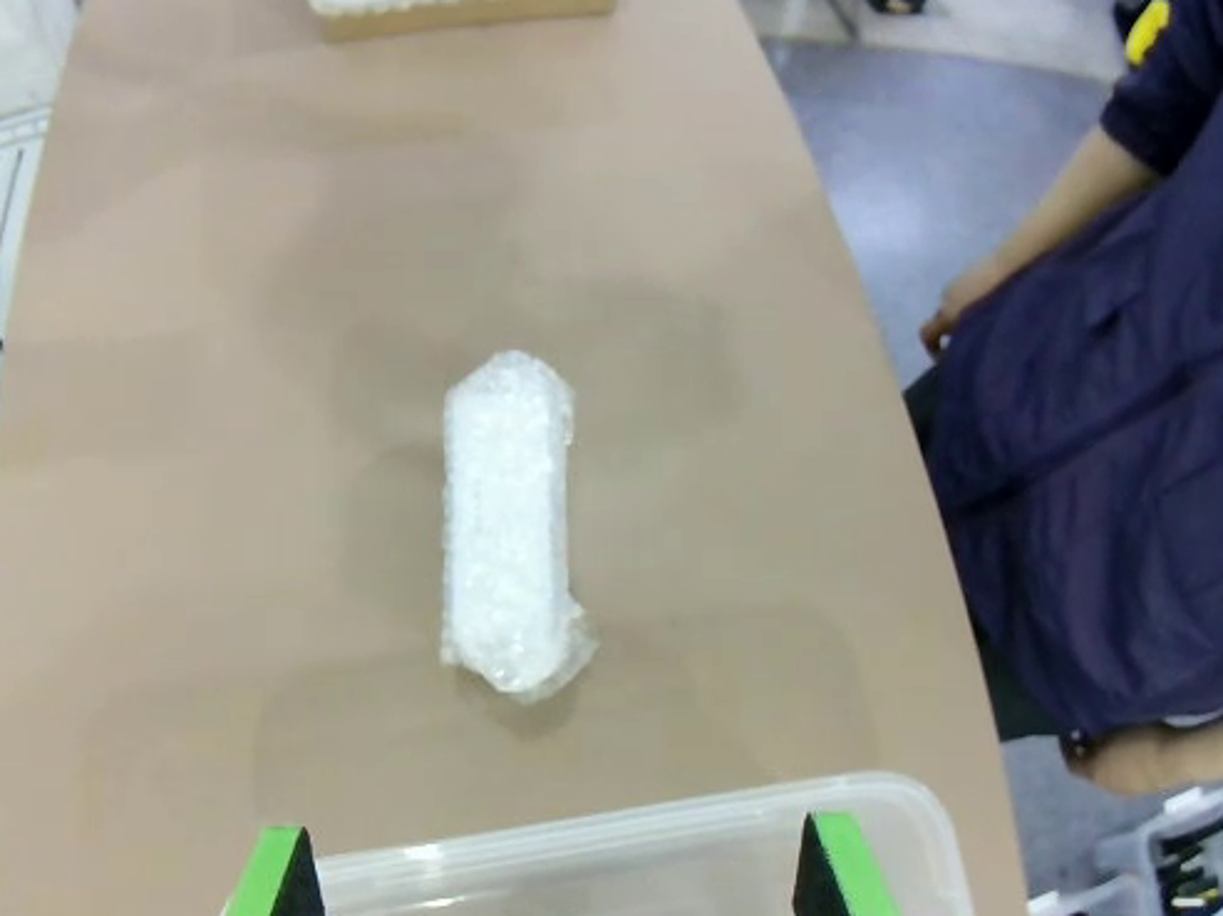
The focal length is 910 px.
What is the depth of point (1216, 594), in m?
0.430
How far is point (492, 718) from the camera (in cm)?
48.0
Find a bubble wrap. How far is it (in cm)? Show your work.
Location: (512, 616)
Edge pixels: (445, 527), (566, 527)
Size in the image = 566 - 445 = 121 px
True size: about 5.8 cm
Distance from the camera = focal length * true size / size in the image = 910 * 5.8 / 121 = 43.6 cm
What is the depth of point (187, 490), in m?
0.512
